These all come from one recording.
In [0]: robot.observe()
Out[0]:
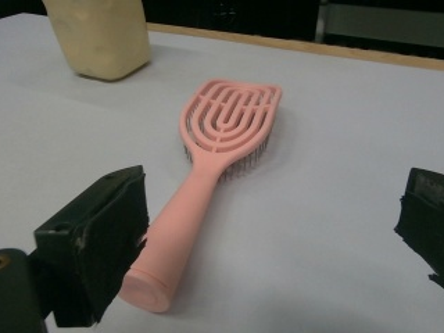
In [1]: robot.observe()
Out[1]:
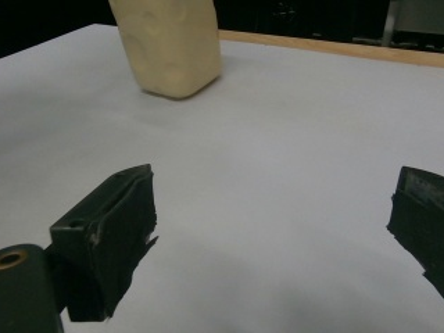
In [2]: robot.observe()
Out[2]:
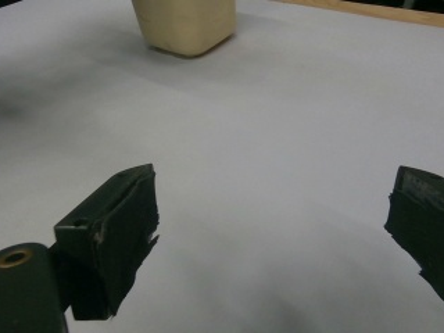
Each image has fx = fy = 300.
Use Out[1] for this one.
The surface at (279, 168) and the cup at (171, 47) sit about 0.158 metres from each other.
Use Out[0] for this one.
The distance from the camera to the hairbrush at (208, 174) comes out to 0.205 metres.
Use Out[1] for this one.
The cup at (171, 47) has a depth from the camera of 0.289 metres.
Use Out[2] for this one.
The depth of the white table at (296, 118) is 0.223 metres.
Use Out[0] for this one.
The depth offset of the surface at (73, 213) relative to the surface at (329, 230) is -0.122 metres.
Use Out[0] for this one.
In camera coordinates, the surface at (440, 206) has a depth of 0.072 metres.
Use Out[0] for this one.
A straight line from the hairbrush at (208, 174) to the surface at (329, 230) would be 0.087 metres long.
